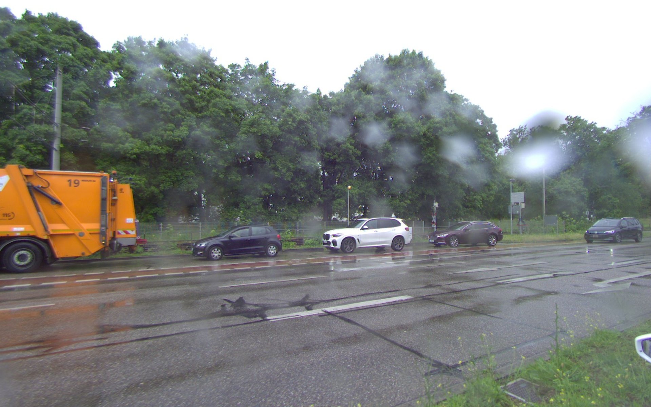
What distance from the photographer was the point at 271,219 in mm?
30283

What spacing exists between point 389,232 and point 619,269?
993 cm

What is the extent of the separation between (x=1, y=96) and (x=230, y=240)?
2223 centimetres

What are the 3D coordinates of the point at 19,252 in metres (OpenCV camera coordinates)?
(-9.81, 1.43, 10.63)

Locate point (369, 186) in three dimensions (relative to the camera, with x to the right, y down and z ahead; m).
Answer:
(4.35, -2.02, 35.07)

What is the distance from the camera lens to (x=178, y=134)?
25.6 m

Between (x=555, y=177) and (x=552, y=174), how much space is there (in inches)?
153

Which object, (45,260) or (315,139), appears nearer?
(45,260)

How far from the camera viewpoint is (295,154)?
30673 millimetres

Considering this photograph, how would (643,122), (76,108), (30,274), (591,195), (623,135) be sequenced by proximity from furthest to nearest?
(591,195)
(623,135)
(643,122)
(76,108)
(30,274)

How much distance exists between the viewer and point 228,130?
28200mm

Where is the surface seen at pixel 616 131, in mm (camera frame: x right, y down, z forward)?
(30442, -7552, 35223)

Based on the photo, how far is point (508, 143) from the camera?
65.4 metres

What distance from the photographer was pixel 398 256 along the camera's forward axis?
59.0 feet

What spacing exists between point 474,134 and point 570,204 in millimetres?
23744

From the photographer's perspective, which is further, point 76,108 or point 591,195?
point 591,195

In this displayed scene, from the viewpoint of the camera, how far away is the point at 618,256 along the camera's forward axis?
11706 mm

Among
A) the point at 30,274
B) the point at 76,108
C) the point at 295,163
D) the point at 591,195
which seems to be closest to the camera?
the point at 30,274

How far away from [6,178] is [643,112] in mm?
48189

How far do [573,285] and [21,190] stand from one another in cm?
1548

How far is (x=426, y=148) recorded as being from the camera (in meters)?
35.1

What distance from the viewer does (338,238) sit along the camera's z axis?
1657 centimetres

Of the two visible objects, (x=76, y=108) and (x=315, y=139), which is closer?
(x=76, y=108)
